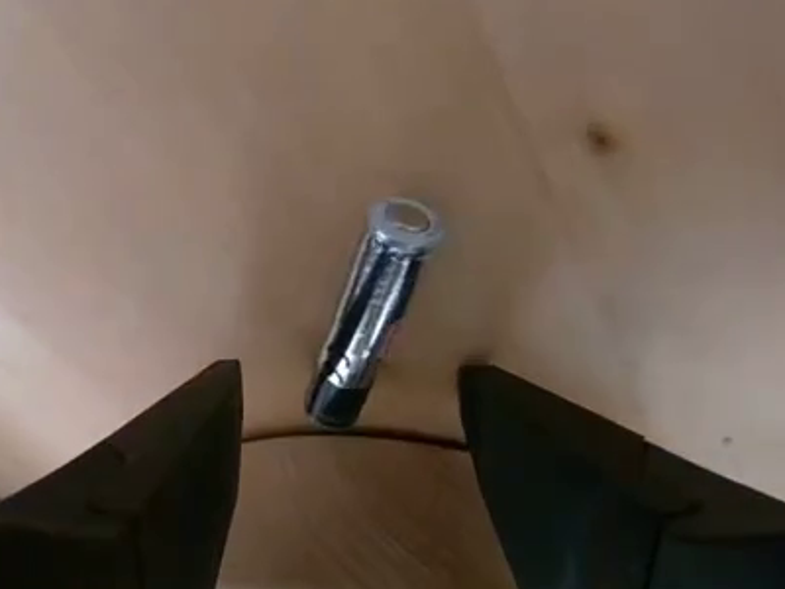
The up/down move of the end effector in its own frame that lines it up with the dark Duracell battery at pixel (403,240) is 0.030 meters up.
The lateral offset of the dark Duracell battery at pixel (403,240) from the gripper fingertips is 0.003 meters right.
